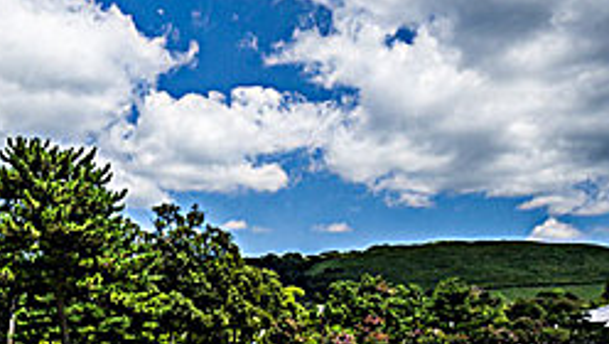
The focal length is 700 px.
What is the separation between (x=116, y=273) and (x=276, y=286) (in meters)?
25.7

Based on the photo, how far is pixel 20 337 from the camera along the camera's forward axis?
4329 cm

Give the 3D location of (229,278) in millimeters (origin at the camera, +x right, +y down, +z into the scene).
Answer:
(-6010, 8074, 52895)

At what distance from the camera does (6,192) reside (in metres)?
36.7

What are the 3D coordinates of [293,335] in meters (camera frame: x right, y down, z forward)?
(-1.45, 13.82, 60.53)

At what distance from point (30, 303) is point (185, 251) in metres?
14.6

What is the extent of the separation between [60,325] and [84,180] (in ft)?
29.7

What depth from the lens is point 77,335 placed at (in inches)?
1643

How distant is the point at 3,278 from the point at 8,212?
3.87 meters

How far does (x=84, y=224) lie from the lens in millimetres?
35344

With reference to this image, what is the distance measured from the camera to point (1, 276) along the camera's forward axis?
3468 centimetres

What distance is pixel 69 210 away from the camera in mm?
35496

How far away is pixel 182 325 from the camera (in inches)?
1934

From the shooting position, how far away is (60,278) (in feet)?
116

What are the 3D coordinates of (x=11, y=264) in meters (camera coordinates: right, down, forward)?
(-15.76, 4.98, 35.26)

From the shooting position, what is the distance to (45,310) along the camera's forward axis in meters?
40.1
